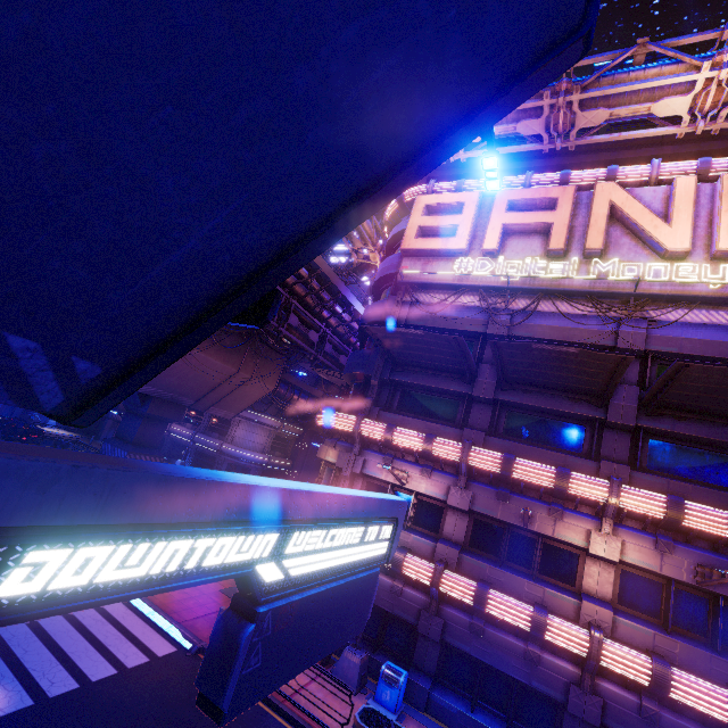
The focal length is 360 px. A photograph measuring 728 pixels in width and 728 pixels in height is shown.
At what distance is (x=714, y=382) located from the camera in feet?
34.5

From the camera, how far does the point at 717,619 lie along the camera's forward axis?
11156mm

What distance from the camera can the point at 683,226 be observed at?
44.1 feet

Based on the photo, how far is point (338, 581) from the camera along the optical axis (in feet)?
12.6

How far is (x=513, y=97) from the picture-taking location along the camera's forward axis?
8.11ft

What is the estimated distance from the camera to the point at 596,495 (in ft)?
40.8

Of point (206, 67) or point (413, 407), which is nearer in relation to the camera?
point (206, 67)

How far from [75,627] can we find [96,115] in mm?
16280

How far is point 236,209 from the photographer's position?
2.35m

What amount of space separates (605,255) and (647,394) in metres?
5.92

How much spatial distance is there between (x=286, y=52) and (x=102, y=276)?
5.60 ft

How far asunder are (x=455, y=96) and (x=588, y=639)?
1492 cm

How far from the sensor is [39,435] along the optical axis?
35.1 metres

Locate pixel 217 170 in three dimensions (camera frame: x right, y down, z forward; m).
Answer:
(-0.85, -1.13, 2.13)

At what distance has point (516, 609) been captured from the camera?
39.9ft

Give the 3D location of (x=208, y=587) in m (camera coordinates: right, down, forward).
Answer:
(-7.23, 10.41, 16.95)

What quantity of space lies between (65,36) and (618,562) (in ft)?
53.8

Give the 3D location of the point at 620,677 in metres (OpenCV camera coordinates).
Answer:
(7.99, 9.76, 11.34)

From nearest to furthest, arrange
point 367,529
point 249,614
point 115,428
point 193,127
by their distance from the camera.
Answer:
point 193,127
point 249,614
point 367,529
point 115,428

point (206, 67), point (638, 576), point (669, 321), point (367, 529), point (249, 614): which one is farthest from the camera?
point (669, 321)

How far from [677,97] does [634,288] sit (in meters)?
7.30

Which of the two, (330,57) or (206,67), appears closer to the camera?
(206,67)

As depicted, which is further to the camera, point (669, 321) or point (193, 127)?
point (669, 321)
